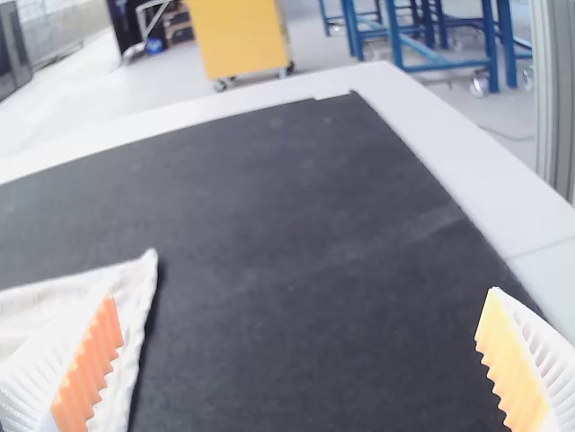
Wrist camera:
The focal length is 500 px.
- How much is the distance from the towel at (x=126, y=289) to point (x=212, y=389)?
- 17.3 centimetres
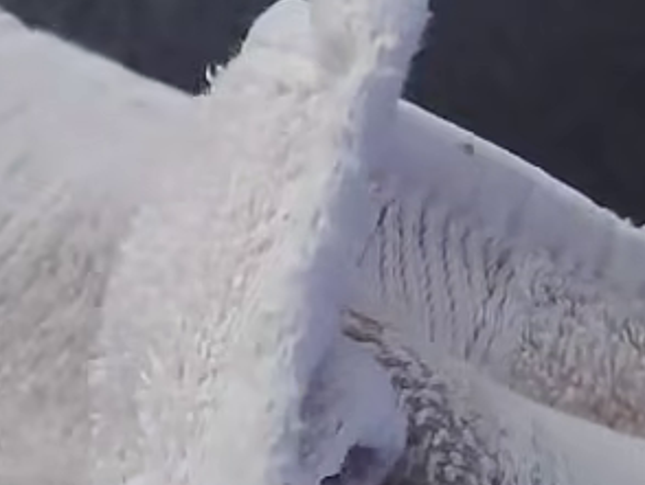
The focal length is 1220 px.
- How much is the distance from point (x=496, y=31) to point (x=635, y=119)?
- 3.3 centimetres
